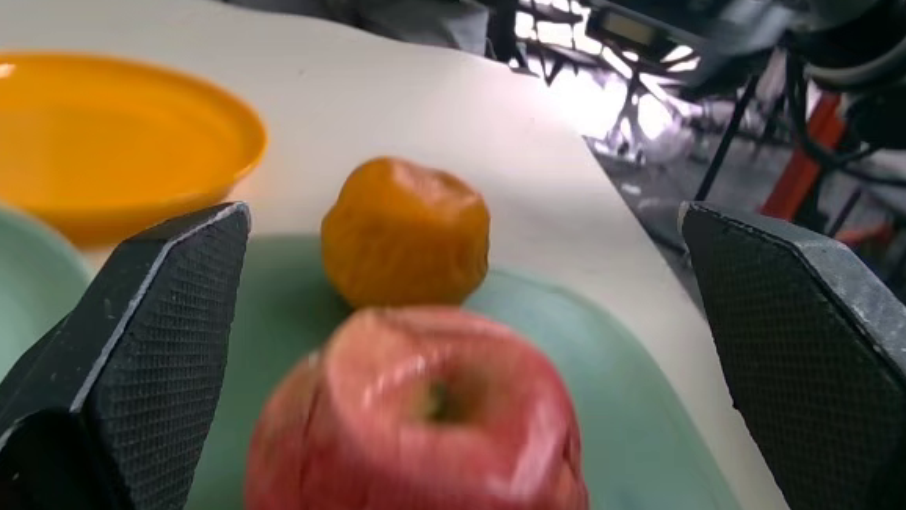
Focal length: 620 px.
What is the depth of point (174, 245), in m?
0.074
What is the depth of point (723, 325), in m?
0.087
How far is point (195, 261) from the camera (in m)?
0.079
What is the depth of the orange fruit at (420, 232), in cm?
24.7
